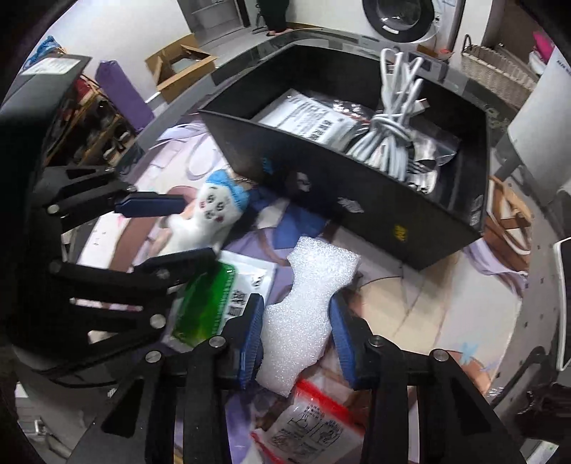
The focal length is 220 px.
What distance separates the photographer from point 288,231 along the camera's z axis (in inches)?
6.21

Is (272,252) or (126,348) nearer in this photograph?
(126,348)

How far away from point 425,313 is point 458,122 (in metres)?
0.15

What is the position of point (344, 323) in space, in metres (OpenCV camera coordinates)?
(0.021, 0.034, 0.091)

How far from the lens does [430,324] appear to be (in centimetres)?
12.5

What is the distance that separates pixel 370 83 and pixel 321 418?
0.807ft

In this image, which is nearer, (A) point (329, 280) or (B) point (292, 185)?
(A) point (329, 280)

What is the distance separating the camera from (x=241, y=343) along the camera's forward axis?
3.13 inches

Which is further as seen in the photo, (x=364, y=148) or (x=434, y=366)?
(x=364, y=148)

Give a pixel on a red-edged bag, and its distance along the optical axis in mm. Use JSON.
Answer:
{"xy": [303, 424], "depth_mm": 97}

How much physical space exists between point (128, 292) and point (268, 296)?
0.295 feet

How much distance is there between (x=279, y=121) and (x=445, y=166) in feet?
0.47

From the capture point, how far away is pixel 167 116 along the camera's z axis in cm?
25.1

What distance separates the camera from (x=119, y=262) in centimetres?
17.0

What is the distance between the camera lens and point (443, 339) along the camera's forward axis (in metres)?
0.12

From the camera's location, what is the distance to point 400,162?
109mm

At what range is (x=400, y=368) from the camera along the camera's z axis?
2.40 inches

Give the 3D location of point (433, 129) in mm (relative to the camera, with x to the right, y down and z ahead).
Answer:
(116, -100, 138)
